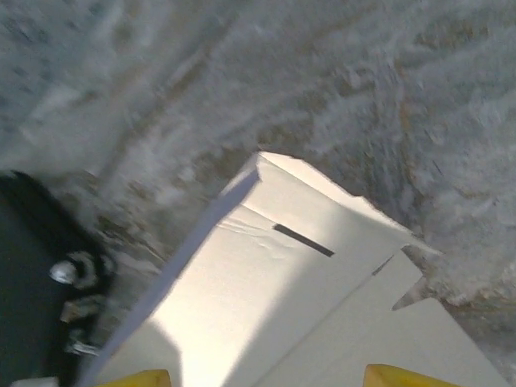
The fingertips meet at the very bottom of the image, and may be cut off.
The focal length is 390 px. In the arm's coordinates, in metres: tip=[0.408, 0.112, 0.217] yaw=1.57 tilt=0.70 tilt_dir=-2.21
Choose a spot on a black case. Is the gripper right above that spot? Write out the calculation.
Black case: at (32, 283)
Going straight down, the gripper lands at: (432, 277)
Offset right in the image ≈ -0.363 m
Offset up in the image ≈ -0.018 m
Image right, in the arm's axes = (cos(yaw), sin(yaw)) = (cos(1.57), sin(1.57)) = (0.001, 1.000)
Image up, in the arm's axes = (-sin(yaw), cos(yaw)) = (-1.000, 0.001)
Move = offset right × image right + offset up × image up = -0.363 × (0.001, 1.000) + (-0.018) × (-1.000, 0.001) = (0.018, -0.363) m
Target = tip + move = (0.408, 0.112) + (0.018, -0.363) = (0.426, -0.251) m
Length of the move = √(0.018² + (-0.363)²) = 0.363 m
Lined up (within 0.02 m)? 0.363 ≥ 0.02, so no
